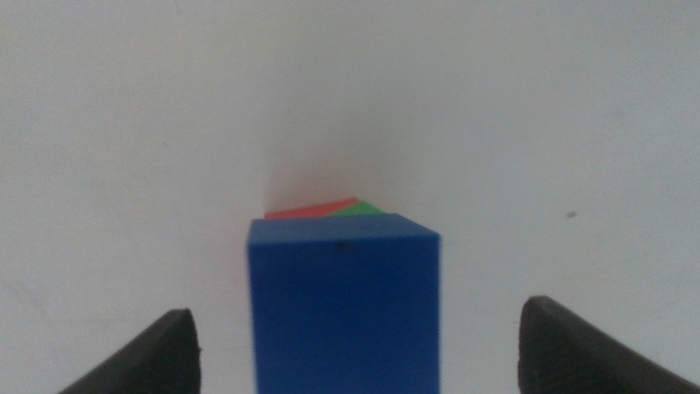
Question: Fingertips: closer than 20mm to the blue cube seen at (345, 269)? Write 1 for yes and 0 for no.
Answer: 0

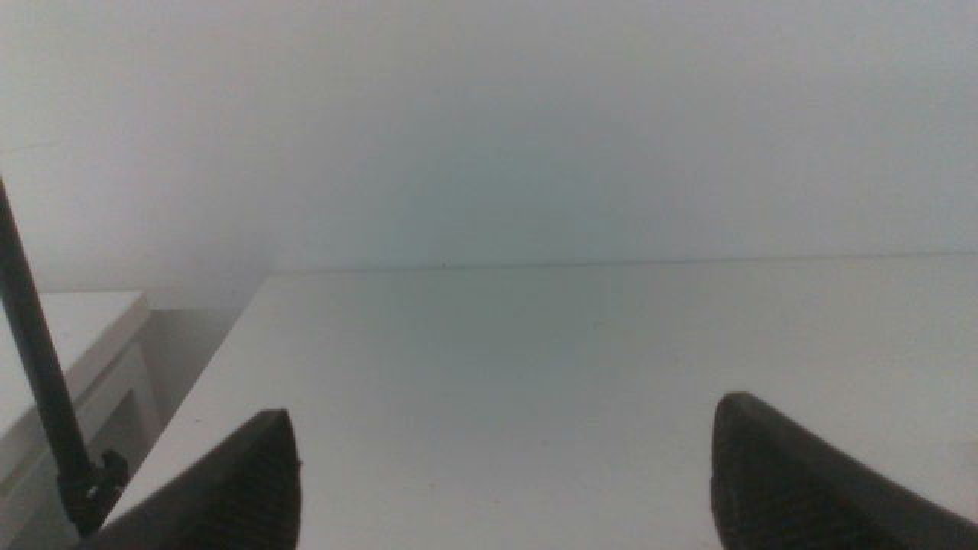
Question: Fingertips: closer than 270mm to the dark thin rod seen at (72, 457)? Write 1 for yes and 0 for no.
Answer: 0

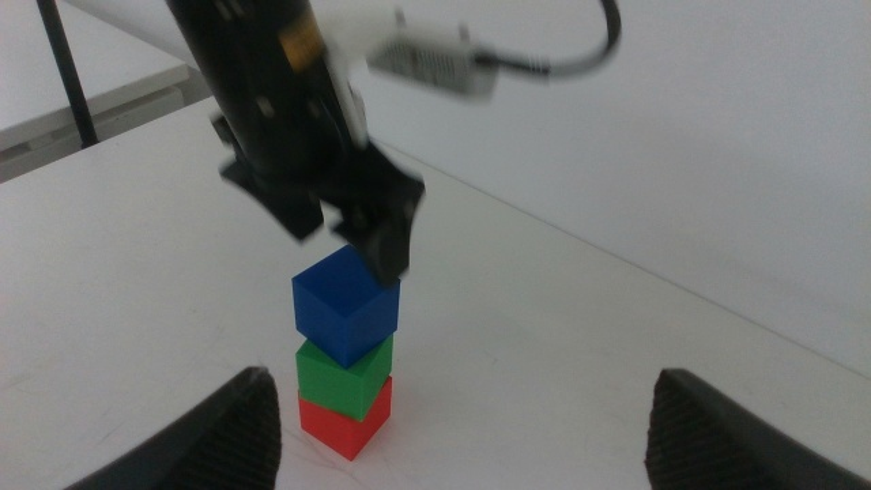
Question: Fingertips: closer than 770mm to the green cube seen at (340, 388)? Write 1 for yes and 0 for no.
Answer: 1

